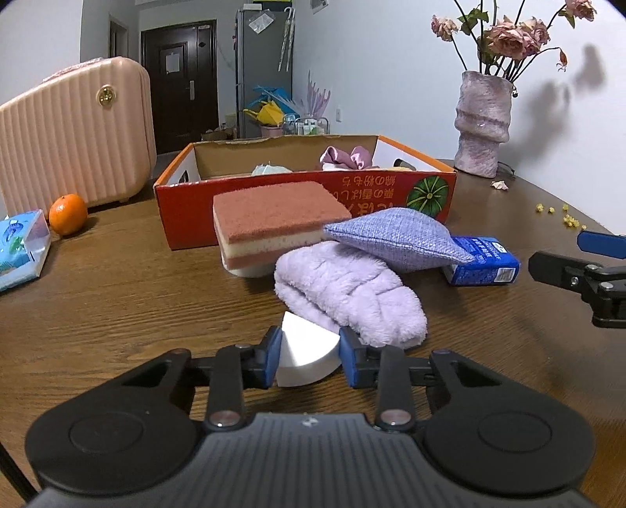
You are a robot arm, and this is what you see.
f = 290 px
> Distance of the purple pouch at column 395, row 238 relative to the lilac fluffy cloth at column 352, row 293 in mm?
41 millimeters
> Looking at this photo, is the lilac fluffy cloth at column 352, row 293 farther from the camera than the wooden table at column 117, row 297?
Nope
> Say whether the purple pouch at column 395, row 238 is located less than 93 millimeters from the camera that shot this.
Nope
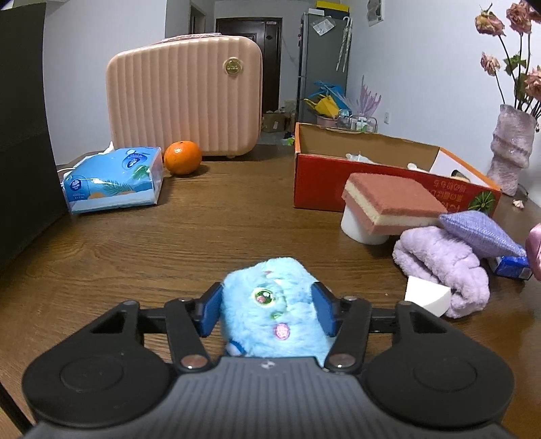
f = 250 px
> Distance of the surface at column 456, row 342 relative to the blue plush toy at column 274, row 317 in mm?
83 millimeters
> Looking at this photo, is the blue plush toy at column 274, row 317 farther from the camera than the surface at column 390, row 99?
Nope
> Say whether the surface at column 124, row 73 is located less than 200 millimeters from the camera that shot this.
Nope
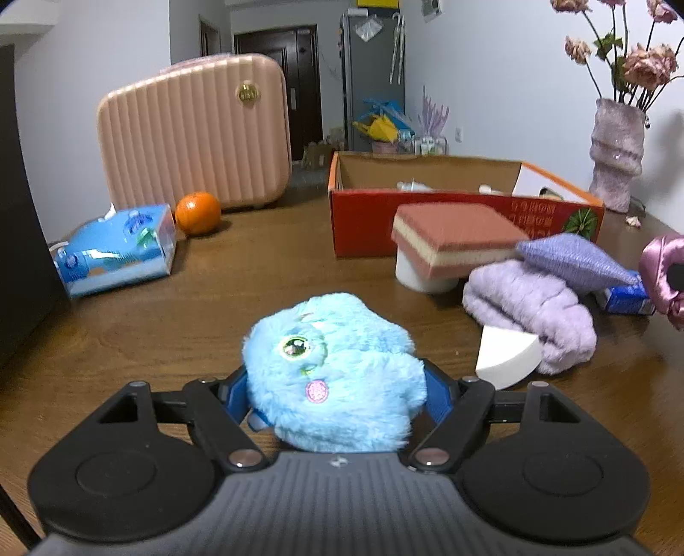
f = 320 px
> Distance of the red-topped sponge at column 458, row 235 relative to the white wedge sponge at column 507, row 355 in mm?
92 millimeters
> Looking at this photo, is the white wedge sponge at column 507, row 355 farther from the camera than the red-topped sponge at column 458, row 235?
Nope
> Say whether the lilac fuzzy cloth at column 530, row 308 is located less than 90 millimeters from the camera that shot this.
Nope
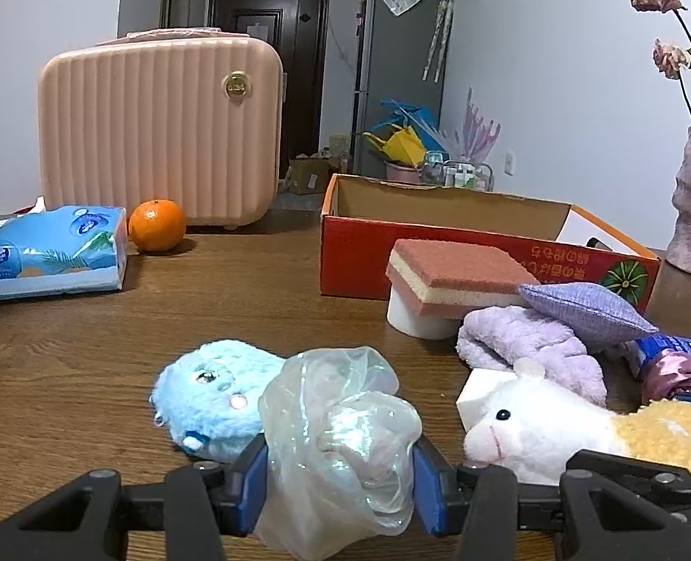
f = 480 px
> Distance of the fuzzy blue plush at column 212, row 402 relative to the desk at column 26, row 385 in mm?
152 millimeters
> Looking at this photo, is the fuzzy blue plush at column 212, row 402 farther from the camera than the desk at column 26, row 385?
Nope
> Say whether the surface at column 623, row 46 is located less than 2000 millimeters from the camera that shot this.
Yep
